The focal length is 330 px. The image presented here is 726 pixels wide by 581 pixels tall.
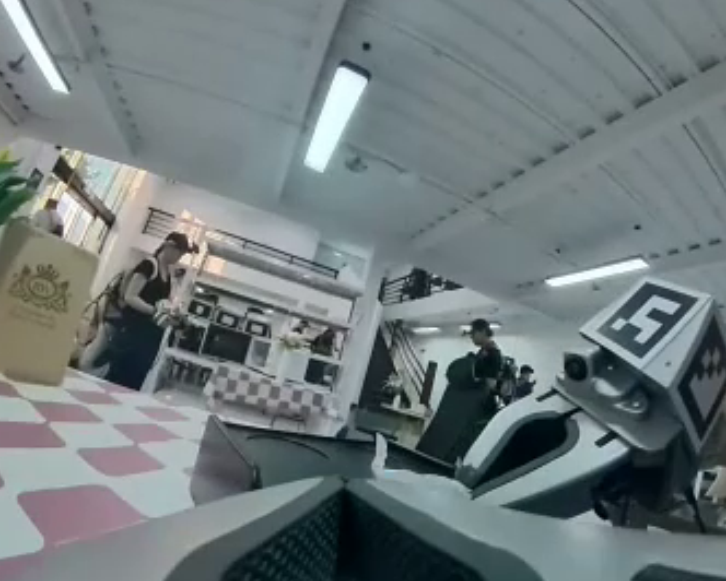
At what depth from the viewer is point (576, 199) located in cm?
279.8

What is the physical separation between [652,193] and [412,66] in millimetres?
2315

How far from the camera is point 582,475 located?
0.143 meters

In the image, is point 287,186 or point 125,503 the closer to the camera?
point 125,503

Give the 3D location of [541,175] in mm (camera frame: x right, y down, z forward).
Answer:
(1488, -968, 2516)

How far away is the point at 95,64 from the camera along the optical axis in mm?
2091

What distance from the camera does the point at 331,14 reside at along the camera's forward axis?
1.517m

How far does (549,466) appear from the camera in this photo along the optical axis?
160 mm

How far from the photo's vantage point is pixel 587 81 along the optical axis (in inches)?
66.12

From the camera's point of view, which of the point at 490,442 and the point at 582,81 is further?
the point at 582,81

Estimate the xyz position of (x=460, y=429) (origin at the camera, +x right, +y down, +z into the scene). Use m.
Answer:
(0.440, 0.622, 1.382)

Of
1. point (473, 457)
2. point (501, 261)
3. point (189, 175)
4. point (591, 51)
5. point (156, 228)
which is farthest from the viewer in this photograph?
point (156, 228)

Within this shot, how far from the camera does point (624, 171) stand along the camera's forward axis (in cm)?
223.8

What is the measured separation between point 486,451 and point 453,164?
10.095 feet

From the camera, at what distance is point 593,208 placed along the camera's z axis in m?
2.823

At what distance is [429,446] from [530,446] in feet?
5.126

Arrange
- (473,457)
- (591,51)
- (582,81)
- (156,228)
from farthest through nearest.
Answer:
(156,228)
(582,81)
(591,51)
(473,457)

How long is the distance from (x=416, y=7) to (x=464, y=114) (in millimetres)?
903

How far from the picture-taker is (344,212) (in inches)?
167.55

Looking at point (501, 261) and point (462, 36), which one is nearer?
point (462, 36)

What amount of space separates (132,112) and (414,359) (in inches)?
204.39

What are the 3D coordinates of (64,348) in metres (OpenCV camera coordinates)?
(-0.473, 0.088, 0.409)

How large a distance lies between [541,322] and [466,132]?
13.756ft
